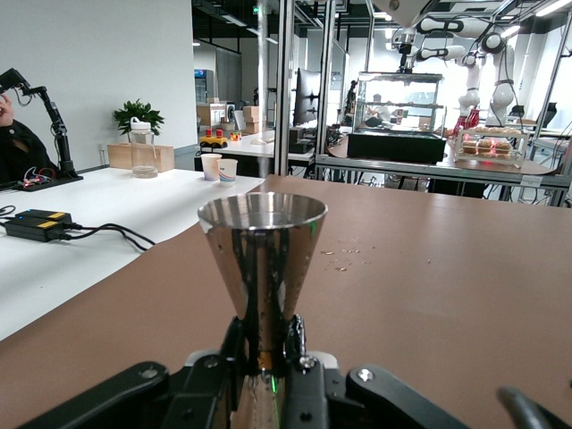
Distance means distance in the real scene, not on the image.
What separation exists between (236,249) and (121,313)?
0.427 meters

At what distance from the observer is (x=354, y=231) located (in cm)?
80.7

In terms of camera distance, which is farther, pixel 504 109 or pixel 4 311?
pixel 504 109

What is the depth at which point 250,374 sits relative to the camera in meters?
0.148

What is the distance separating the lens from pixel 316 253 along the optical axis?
0.684 m

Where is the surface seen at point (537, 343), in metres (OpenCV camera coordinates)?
(0.324, 0.163, 0.447)

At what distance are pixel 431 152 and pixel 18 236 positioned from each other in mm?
1688

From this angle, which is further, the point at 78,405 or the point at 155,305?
the point at 155,305

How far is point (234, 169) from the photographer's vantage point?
119.1 cm

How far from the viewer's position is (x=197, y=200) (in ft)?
3.346

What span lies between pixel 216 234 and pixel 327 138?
1.957 m

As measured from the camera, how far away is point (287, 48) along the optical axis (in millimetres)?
1169

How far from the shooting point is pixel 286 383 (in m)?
0.110

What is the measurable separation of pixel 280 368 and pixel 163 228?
708 mm

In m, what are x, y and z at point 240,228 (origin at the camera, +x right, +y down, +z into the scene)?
(-0.016, 0.003, 0.115)

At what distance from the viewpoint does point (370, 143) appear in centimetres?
181.3

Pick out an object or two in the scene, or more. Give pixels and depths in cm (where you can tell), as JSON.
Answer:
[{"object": "potted plant", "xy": [138, 116]}, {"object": "desk", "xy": [107, 241], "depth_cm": 71.7}]

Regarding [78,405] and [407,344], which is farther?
[407,344]
